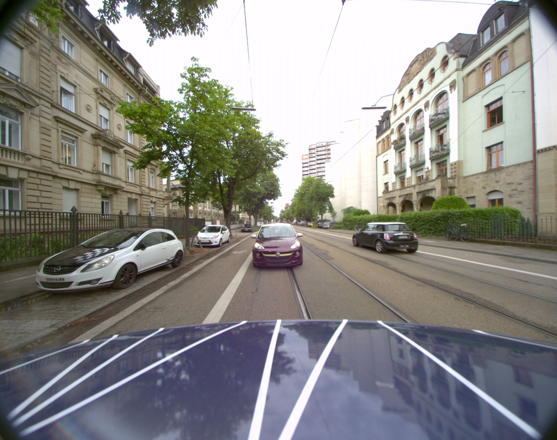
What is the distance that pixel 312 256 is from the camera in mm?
8920

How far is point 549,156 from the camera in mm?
12266

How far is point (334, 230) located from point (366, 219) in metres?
7.46

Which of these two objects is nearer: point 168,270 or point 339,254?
point 168,270

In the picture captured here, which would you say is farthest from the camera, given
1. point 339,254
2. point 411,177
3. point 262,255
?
point 411,177

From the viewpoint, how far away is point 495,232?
11.4 meters

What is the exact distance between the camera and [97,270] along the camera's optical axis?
14.3 feet

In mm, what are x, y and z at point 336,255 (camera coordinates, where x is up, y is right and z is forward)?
(-1524, 2592, 8947)

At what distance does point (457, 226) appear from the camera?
12.9 meters

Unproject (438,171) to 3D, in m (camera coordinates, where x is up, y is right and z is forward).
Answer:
(5.34, 16.71, 20.55)

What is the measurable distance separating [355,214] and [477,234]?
17681mm

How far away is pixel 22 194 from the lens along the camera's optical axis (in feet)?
36.9

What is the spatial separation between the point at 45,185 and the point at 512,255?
2462cm

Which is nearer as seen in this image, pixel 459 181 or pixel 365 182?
pixel 459 181

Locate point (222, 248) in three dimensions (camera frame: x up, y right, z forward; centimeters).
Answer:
(-177, -390, 1332)

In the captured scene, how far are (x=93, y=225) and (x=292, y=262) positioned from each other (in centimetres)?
1787

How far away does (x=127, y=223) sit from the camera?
11405 millimetres

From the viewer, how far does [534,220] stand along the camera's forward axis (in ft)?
42.7

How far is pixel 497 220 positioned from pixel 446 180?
8.09 m

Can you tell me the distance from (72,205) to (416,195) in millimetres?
30837

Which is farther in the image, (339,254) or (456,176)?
(456,176)

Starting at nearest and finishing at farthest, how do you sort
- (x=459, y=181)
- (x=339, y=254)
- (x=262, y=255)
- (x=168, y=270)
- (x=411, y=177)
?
1. (x=262, y=255)
2. (x=168, y=270)
3. (x=339, y=254)
4. (x=459, y=181)
5. (x=411, y=177)

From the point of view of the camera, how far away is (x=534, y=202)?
13.1 metres
